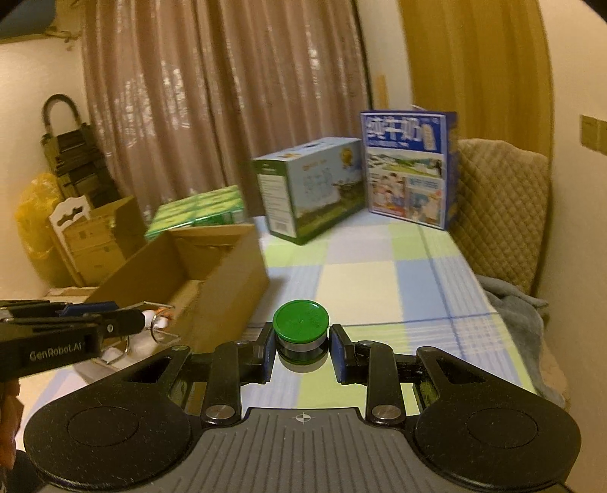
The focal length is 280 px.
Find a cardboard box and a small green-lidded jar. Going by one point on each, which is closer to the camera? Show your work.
Cardboard box: pixel (412, 160), depth ≈ 59.4 cm
Small green-lidded jar: pixel (300, 322), depth ≈ 13.3 cm
Depths: 13.3 < 59.4
Closer: small green-lidded jar
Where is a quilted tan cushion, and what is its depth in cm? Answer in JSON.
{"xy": [502, 192], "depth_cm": 64.4}
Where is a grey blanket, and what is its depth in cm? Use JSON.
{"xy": [521, 312], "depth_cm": 61.8}
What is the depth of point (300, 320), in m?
0.13
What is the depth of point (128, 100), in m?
1.37
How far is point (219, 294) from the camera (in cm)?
37.3
